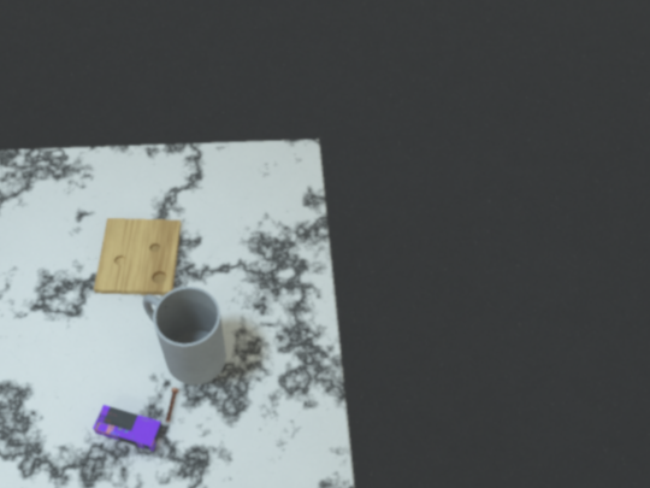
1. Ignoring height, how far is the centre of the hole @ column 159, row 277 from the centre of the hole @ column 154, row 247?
about 5 centimetres
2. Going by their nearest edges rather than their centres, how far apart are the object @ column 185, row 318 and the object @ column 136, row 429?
about 6 centimetres
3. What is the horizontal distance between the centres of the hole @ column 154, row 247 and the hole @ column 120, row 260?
about 5 centimetres
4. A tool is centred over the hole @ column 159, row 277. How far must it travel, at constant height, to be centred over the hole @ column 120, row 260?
about 6 centimetres
